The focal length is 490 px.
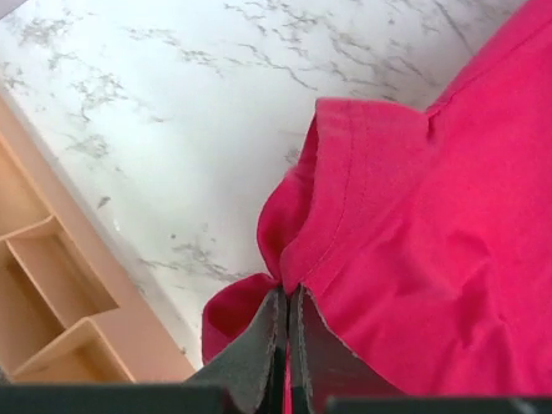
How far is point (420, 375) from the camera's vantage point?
265 millimetres

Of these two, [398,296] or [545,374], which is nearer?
[398,296]

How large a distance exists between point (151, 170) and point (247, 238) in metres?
0.092

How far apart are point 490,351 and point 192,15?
32.0 centimetres

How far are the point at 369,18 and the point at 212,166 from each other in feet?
0.536

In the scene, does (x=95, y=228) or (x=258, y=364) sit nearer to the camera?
(x=258, y=364)

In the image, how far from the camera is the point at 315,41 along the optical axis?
0.377 meters

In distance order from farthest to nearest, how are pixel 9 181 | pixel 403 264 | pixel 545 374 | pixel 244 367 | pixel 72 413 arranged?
pixel 9 181
pixel 545 374
pixel 403 264
pixel 244 367
pixel 72 413

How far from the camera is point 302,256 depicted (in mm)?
151

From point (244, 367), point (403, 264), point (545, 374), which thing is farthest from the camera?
point (545, 374)

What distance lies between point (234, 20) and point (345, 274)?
0.237 meters

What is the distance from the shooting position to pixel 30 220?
36.1 cm

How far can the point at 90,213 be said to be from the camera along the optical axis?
38.5 cm

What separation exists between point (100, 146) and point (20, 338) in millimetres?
154

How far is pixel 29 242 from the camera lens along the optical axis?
13.42 inches

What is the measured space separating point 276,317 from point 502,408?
0.276 ft

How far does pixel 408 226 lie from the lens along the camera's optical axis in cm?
25.1

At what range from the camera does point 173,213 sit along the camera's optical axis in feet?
1.240

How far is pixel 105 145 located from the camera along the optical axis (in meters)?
0.388

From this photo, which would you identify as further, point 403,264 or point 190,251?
point 190,251

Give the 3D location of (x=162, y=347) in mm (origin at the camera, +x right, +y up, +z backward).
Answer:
(-81, -100, -345)

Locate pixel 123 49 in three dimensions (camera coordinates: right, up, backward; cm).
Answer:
(-11.9, 12.3, -39.3)

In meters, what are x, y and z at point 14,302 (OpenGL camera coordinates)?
(-0.177, -0.065, -0.332)
